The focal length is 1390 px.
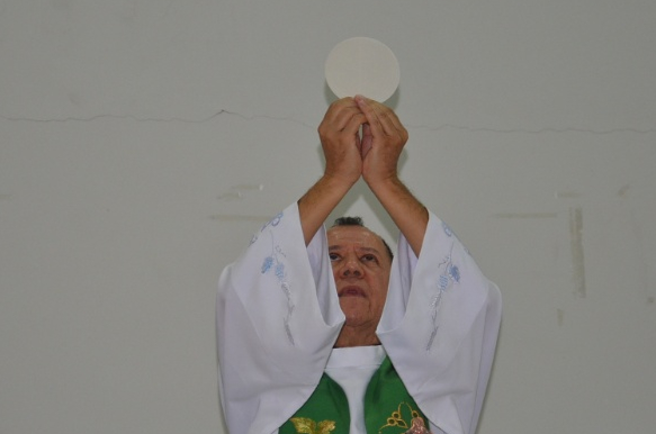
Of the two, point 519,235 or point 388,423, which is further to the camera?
point 519,235

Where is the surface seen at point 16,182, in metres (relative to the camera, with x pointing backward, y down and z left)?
(-5.65, -0.14, 1.27)

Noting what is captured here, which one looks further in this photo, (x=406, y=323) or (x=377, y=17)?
(x=377, y=17)

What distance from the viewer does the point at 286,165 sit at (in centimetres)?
575

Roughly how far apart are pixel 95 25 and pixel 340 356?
211 cm

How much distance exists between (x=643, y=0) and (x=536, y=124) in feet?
2.49

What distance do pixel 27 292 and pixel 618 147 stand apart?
8.28ft

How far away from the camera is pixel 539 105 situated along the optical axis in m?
5.91

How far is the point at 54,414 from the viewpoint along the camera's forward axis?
540cm

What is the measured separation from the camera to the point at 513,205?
18.9 ft

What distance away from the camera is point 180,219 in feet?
18.5

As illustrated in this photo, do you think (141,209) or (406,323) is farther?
(141,209)

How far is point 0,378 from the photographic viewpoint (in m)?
5.43

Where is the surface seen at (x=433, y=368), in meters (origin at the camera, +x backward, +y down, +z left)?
(-4.26, 0.46, -0.32)

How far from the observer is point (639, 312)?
570 centimetres

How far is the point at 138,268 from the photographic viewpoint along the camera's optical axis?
5.58 metres

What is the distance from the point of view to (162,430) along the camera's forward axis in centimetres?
541

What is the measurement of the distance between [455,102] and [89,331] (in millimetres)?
1799

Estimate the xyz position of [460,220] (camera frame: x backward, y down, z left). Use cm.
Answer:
(-574, 2, -55)

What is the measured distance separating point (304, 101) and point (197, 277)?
880 mm

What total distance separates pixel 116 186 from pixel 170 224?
0.27 meters
